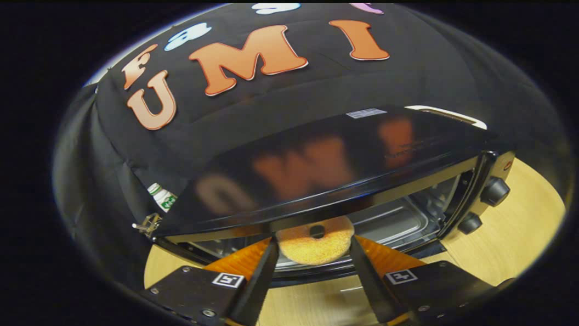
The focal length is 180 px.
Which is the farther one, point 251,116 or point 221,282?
point 251,116

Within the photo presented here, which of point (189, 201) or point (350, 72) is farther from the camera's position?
point (350, 72)

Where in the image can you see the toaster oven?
(340, 161)

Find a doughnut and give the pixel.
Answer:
[316,240]

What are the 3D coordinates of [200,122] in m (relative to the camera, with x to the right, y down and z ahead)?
(-0.398, -0.213, 0.707)

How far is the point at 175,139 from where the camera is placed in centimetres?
74.6

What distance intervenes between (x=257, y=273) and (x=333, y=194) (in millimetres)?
73

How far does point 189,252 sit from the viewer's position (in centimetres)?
15.8

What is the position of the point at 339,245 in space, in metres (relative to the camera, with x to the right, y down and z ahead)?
(0.044, 0.084, 0.140)

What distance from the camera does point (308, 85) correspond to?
0.629 m

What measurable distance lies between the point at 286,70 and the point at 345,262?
2.282 feet

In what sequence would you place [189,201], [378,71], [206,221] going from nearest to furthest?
[206,221] < [189,201] < [378,71]

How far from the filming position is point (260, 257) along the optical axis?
0.110 metres

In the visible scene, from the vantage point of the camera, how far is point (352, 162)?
133mm

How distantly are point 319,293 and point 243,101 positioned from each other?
72.4cm

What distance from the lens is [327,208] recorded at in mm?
101

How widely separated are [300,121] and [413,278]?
697mm

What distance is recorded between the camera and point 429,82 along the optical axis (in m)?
0.550

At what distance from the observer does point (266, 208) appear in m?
0.118
